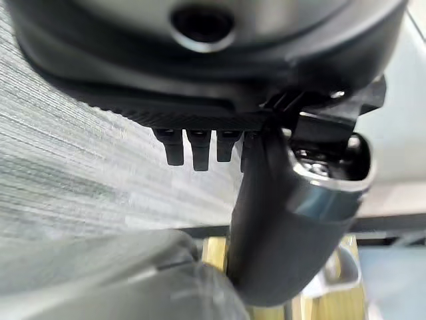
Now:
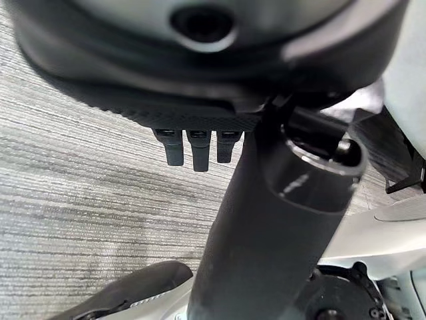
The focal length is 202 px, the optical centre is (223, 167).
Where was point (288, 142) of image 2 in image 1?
moved
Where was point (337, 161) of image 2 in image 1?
on the gripper
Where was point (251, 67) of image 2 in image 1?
on the gripper
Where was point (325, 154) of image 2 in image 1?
on the gripper
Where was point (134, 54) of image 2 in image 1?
on the gripper
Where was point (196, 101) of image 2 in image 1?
on the gripper
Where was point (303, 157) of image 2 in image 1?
moved
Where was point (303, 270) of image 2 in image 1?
on the gripper
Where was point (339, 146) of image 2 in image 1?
on the gripper
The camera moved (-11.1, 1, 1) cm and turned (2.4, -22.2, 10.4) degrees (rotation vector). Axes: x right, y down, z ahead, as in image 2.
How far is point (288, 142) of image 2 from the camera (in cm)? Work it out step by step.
Same point in image 1: it moved, so can't triangulate
Depth by eye ≈ 6.3 cm
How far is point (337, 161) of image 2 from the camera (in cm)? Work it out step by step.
Same point in image 1: it moves with the camera, so can't triangulate
Depth by eye ≈ 6.8 cm
